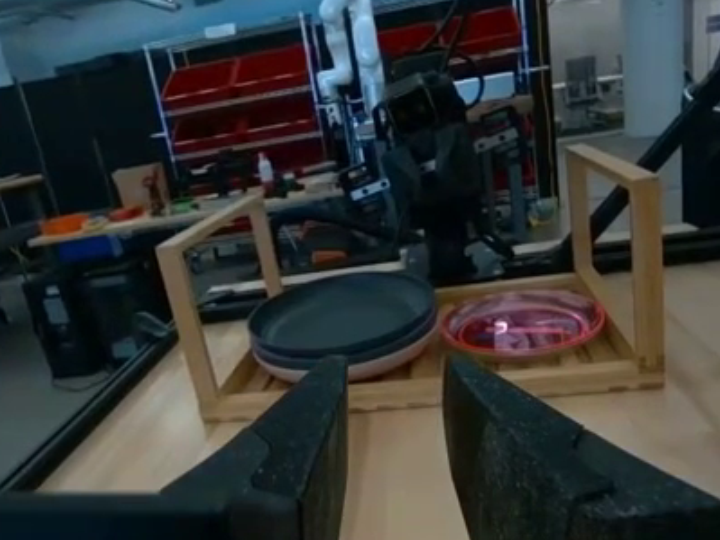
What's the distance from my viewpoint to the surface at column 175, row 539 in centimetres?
3.4 cm
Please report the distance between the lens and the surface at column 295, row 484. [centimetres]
6.1 cm
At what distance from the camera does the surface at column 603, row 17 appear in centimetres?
493.5 cm
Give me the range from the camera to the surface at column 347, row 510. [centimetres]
38.5 cm
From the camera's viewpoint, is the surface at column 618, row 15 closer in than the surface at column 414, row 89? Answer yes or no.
No
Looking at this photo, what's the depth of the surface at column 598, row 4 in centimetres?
491.9 cm
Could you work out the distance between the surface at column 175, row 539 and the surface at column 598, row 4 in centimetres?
572.7 cm
